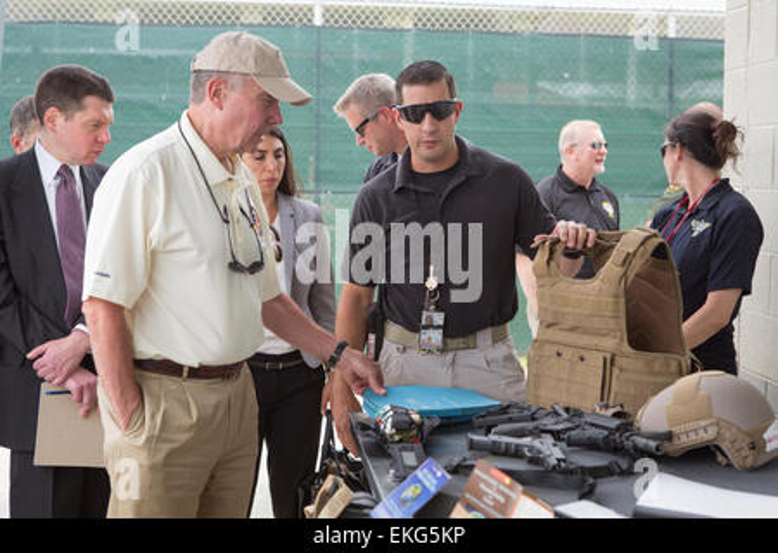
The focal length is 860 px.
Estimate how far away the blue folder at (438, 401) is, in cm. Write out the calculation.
Edges: (359, 398), (501, 406)
Actual size ≈ 40.6 cm
Size in the image = √((501 - 359)² + (406 - 398)²) = 142 px
Distance from the camera = focal length × actual size / size in the image = 860 × 40.6 / 142 = 245.9 cm
